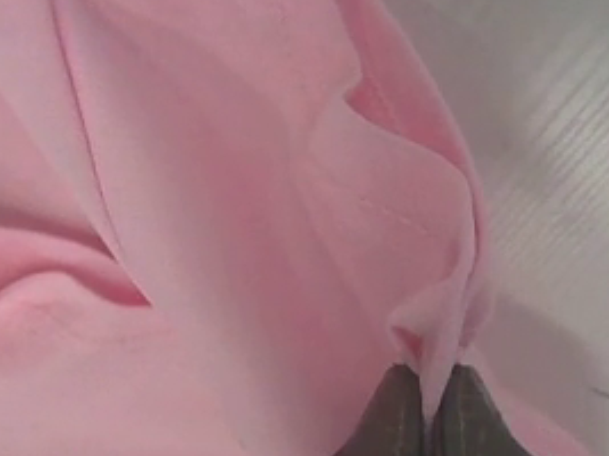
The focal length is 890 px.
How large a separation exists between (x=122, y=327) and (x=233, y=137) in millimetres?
65

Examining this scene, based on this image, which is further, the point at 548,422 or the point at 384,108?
the point at 548,422

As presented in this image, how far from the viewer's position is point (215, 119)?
0.204m

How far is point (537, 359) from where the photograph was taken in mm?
225

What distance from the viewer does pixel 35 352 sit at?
0.244m

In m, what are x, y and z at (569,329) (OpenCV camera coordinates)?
(0.068, 0.026, 0.221)

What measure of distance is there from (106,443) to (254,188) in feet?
0.309

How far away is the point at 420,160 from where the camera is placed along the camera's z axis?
195mm

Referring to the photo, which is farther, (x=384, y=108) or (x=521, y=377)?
(x=521, y=377)

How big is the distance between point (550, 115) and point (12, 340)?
14.9 centimetres

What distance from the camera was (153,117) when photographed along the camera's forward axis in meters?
0.203

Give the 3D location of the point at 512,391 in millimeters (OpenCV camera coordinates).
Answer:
(55, 43, 230)

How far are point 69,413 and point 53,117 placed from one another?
0.281 ft

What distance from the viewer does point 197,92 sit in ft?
0.669

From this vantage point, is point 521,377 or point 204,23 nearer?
point 204,23

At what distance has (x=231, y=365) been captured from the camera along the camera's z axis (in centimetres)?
21.5

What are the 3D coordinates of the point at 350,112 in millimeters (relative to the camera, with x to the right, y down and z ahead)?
(10, -25, 198)

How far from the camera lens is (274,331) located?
209mm

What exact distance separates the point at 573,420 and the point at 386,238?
0.079 meters

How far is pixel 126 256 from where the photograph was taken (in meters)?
0.217

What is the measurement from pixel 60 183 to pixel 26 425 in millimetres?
73
